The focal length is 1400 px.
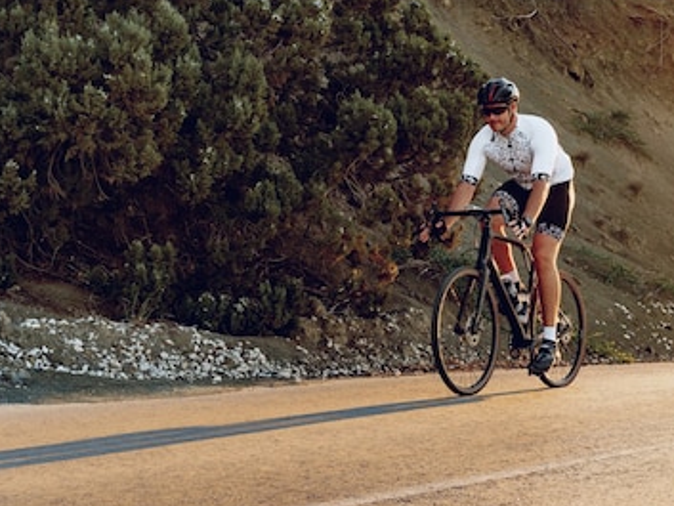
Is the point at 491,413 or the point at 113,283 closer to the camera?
the point at 491,413

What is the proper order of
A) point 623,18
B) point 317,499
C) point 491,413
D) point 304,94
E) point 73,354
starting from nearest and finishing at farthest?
point 317,499
point 491,413
point 73,354
point 304,94
point 623,18

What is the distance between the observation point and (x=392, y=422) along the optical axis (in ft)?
27.8

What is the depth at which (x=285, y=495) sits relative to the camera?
6.01 meters

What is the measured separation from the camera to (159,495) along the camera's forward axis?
236 inches

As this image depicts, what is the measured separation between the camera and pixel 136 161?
12531 mm

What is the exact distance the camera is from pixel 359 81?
47.6 ft

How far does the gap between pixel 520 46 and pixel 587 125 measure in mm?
2367

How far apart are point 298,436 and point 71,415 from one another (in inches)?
78.3

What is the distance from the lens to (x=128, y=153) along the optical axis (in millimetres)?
12461

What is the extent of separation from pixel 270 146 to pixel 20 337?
3.44m

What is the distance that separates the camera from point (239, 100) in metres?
13.0

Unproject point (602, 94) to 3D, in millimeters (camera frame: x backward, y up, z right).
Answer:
(-32186, 3659, 6128)

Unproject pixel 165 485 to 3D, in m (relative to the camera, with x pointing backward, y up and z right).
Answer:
(-6.23, -1.04, -0.77)

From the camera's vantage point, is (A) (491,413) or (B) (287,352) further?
(B) (287,352)

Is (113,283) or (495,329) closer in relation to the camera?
(495,329)

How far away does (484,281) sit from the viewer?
33.5ft

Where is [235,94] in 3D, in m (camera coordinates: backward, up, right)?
(-13.12, 1.49, -0.95)

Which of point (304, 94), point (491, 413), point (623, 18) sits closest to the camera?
point (491, 413)

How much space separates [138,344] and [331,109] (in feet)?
12.6

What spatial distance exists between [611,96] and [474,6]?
4.44 meters

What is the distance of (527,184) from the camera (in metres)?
10.2

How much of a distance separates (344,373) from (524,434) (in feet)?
17.5
